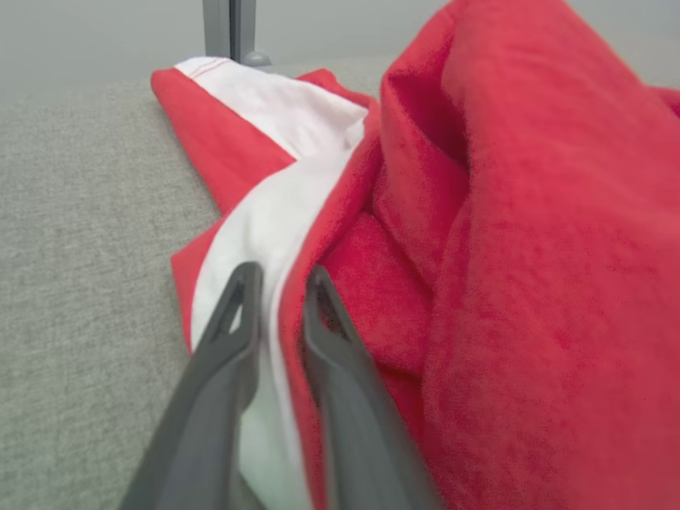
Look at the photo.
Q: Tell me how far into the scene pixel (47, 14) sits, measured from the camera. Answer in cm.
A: I'd estimate 41.1 cm.
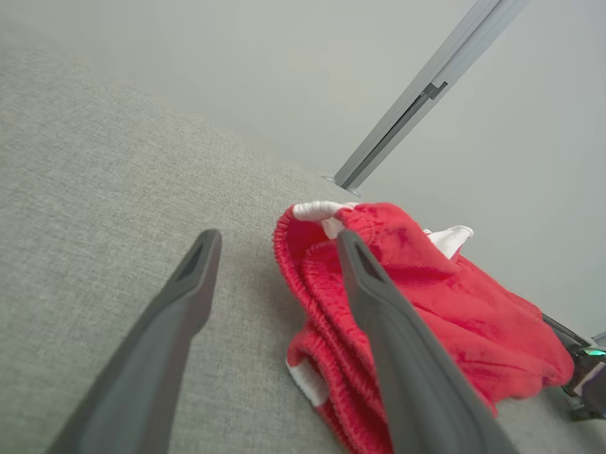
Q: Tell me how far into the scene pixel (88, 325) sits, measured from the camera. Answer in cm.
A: I'd estimate 11.0 cm.
